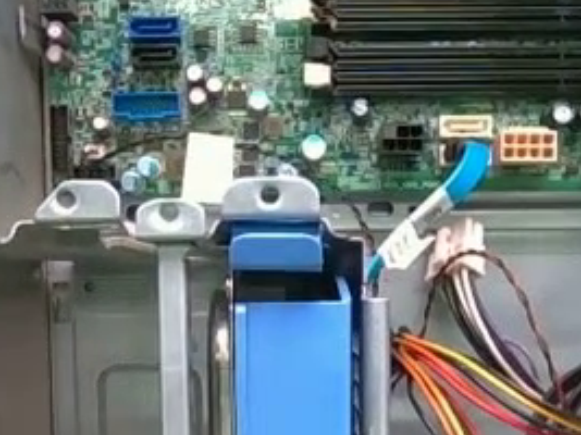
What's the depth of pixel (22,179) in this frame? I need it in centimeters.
About 27.1cm
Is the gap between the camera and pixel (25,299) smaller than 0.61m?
Yep
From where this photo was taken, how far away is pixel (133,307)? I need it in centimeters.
About 30.8cm
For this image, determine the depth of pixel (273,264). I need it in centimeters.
About 15.1cm
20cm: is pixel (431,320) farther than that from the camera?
Yep
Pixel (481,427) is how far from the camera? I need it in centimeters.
About 28.0cm
